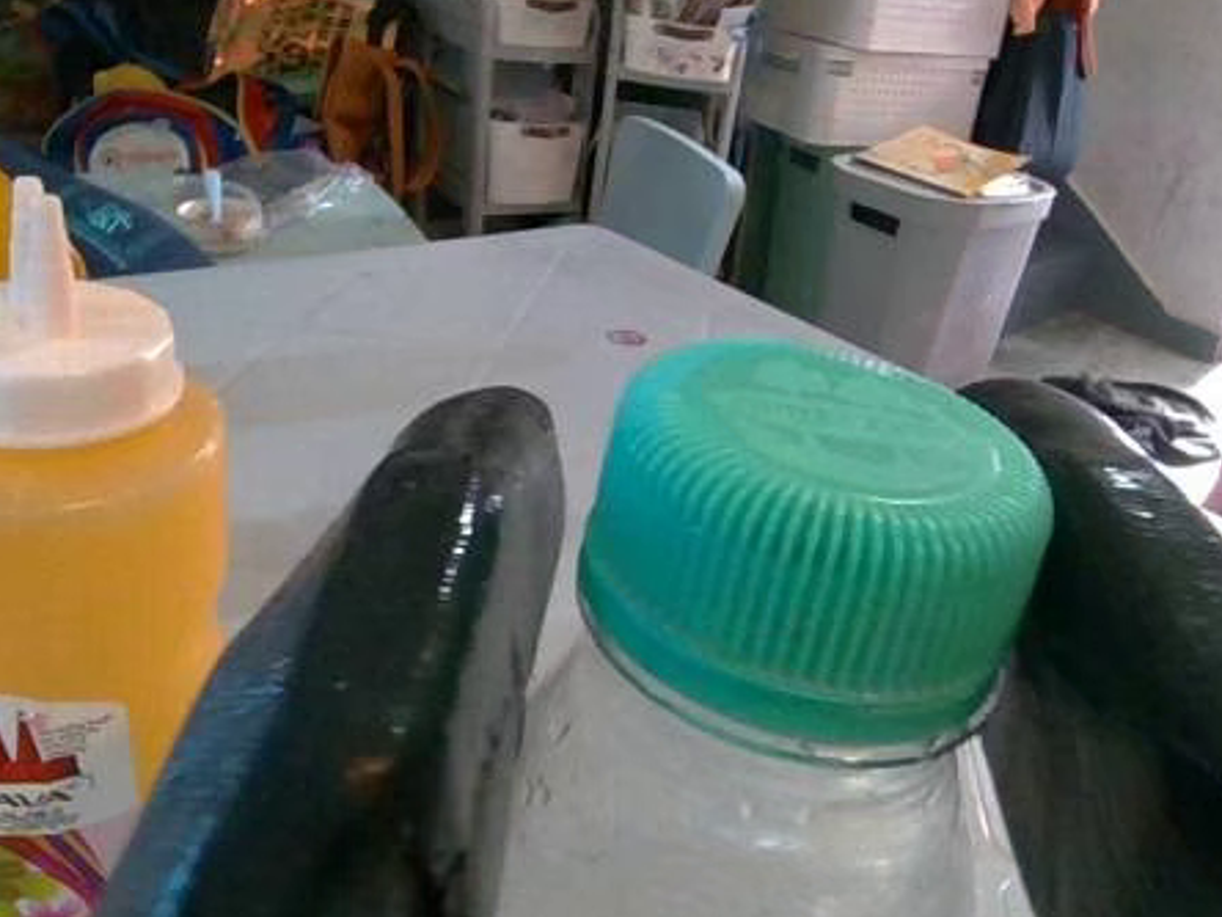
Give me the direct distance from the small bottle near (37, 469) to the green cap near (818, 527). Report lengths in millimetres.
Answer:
140
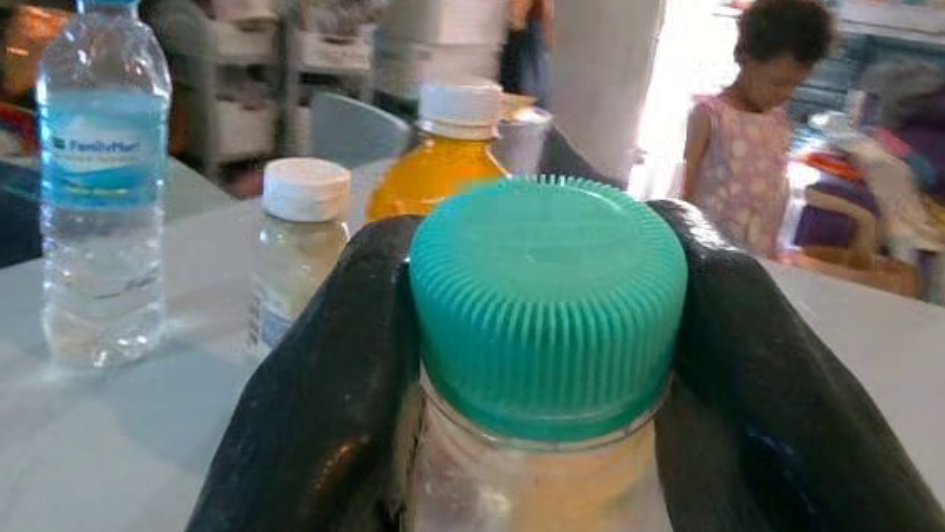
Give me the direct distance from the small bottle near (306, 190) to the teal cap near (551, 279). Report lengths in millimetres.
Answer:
253
